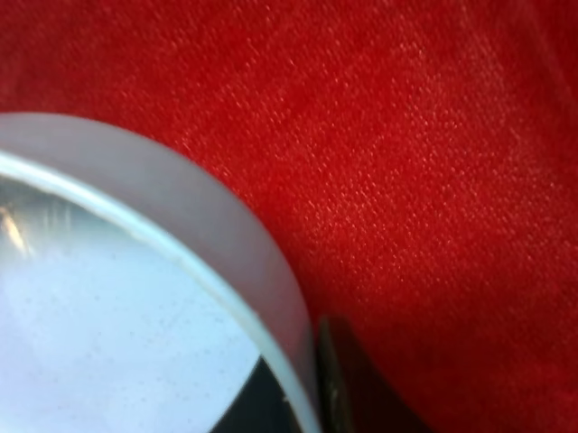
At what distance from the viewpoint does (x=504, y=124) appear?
21.0 cm

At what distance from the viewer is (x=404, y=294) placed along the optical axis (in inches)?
9.01

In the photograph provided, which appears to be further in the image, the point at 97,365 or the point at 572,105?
the point at 572,105

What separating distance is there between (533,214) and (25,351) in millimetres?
186

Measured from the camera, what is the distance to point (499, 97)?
0.208 meters

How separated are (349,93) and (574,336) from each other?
0.140 meters

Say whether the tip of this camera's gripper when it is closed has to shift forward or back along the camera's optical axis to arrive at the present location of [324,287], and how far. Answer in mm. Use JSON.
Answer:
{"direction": "forward", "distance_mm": 110}

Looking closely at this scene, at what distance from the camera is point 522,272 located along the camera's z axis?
225mm

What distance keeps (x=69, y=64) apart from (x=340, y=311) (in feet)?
0.478

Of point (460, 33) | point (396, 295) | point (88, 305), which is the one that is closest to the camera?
point (88, 305)

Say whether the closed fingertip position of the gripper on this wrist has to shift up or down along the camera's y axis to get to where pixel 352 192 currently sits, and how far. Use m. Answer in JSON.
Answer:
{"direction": "up", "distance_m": 0.042}

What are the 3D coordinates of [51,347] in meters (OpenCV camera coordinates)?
(-0.056, 0.031, 0.132)

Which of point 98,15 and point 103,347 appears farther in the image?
point 98,15

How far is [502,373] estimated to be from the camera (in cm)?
23.7

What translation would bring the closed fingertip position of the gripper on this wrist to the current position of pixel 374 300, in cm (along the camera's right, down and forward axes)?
(3.2, 0.4, 11.0)

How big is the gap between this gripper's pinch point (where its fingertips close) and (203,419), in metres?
0.036

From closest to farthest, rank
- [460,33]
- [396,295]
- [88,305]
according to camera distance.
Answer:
[88,305] < [460,33] < [396,295]

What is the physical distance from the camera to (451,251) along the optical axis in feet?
0.733

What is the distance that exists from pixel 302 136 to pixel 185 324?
4.24 inches

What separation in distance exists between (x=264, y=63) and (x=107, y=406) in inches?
5.20

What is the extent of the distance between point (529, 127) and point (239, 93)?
112mm

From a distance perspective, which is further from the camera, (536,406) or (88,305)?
(536,406)

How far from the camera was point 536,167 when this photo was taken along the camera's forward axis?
0.702ft

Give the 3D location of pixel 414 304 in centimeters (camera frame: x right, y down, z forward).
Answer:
(5.4, 3.6, 23.0)

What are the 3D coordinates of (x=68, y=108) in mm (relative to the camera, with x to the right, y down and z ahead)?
(-85, -43, 214)

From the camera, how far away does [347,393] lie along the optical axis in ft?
0.294

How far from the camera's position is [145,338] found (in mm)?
129
